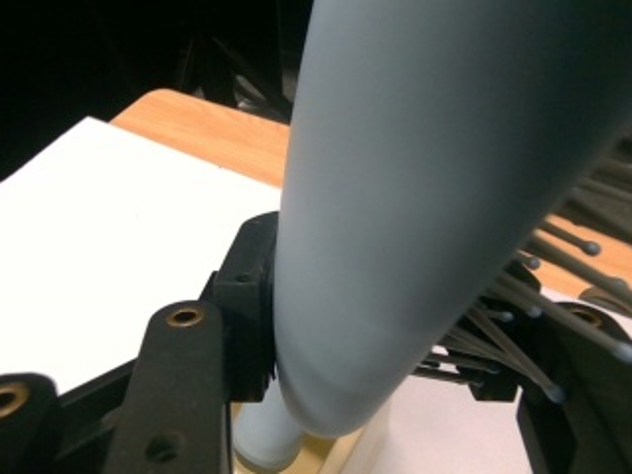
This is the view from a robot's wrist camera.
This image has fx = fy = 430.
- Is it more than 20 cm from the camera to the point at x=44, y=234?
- Yes.
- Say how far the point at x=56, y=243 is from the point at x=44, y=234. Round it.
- 2 cm.
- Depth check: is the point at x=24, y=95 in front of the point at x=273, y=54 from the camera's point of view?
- Yes.
